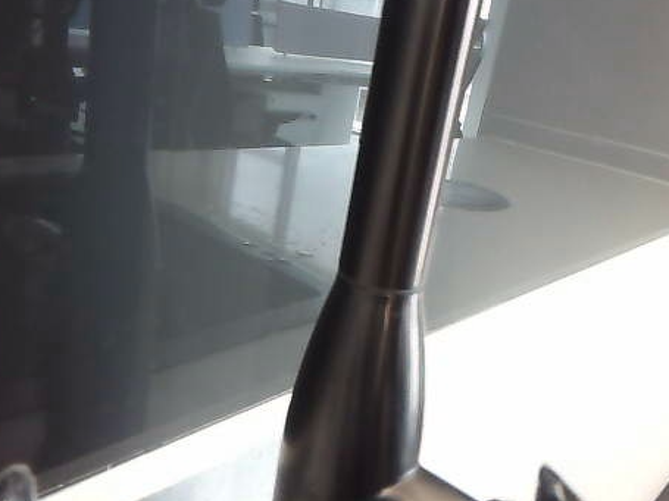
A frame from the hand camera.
Question: how much behind the surface at (127,163) is the surface at (532,462)
In mm, please.
Answer: 158

Question: How far does the surface at (241,459) lie from the point of view of this shot? In mm, please.
Answer: 257

Question: Depth difference? the surface at (191,304) vs. the surface at (61,162). In mm, please.
Answer: 53

Question: Let me check the distance from the surface at (627,498) to the surface at (241,459). In mm, please.
Answer: 215

Question: What is the depth value of the surface at (627,498)? In mm, please.
Answer: 351

Question: how far away is the surface at (269,8) from the camera in this shot
In mm, please.
Answer: 231

Question: Please compute the straight-line distance between the surface at (269,8) and the surface at (532,462). In mm, please.
Answer: 277

